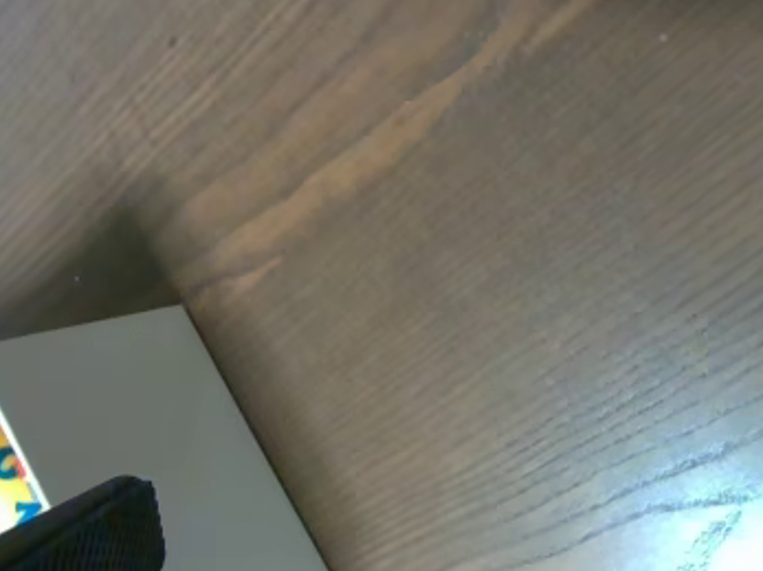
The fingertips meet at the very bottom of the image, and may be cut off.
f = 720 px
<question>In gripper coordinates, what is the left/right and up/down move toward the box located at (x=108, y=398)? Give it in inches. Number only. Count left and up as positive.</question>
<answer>6.0, -3.4</answer>
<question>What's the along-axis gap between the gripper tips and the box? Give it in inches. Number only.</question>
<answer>6.4</answer>
